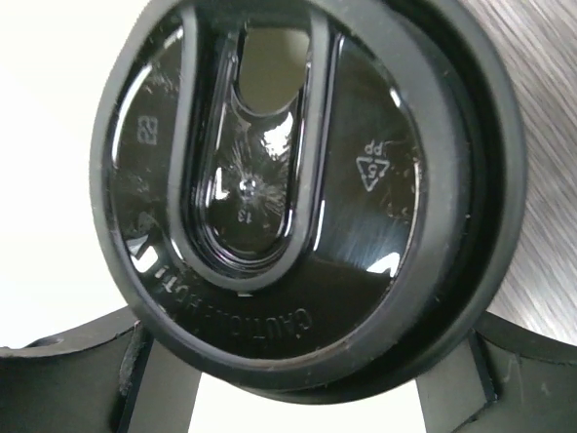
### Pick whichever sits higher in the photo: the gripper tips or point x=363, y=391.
the gripper tips

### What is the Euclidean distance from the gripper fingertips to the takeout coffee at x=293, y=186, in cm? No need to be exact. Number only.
9

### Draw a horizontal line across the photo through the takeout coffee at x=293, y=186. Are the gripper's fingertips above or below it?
below

